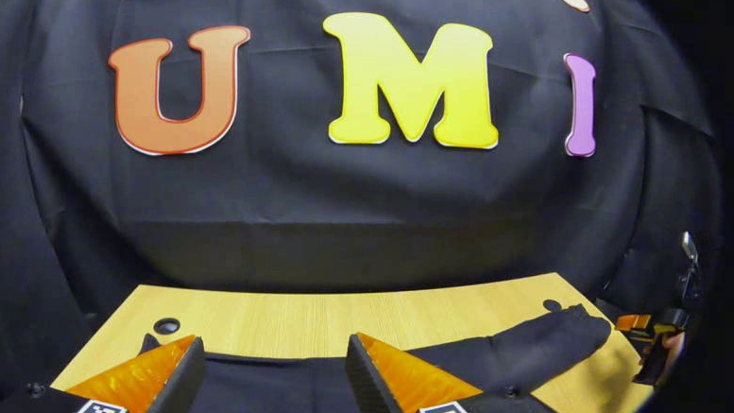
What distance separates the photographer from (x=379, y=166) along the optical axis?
1.738 ft

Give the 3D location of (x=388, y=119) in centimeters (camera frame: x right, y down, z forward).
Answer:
(4.4, -17.1, 51.4)

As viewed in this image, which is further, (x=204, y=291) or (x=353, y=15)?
(x=204, y=291)

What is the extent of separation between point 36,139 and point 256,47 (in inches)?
21.16

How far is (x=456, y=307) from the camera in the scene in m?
0.57

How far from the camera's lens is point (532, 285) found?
0.66 metres

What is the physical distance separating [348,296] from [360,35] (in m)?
0.56

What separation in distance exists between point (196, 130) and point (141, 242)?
28.7cm

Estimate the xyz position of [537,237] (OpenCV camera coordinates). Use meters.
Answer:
(0.432, 0.077, 0.662)

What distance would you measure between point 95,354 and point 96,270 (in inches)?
12.36

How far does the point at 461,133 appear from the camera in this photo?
1.760 feet

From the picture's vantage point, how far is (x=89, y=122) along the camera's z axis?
0.39 metres

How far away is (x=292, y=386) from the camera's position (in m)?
0.32

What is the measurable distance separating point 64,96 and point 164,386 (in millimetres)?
688

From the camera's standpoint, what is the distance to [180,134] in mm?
454

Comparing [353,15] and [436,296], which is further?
[436,296]

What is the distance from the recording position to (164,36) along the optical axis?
15.66 inches

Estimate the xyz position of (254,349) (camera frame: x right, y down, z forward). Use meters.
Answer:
(-0.160, 0.250, 0.391)

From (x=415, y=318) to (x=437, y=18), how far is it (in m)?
0.65

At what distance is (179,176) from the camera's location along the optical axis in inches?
18.55
